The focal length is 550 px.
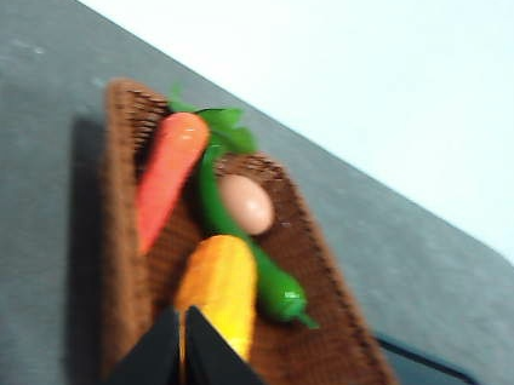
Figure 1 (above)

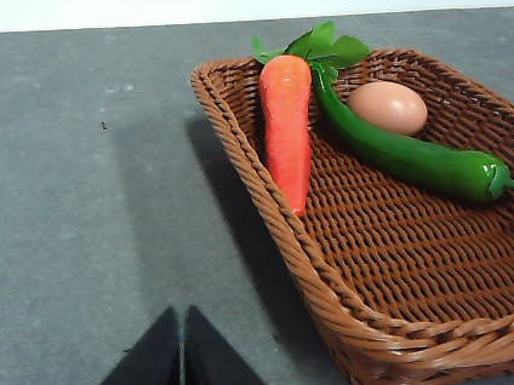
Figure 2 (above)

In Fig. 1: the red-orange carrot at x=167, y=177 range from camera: 385mm.
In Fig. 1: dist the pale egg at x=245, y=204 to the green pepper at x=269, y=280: 80mm.
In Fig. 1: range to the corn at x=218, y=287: 309mm.
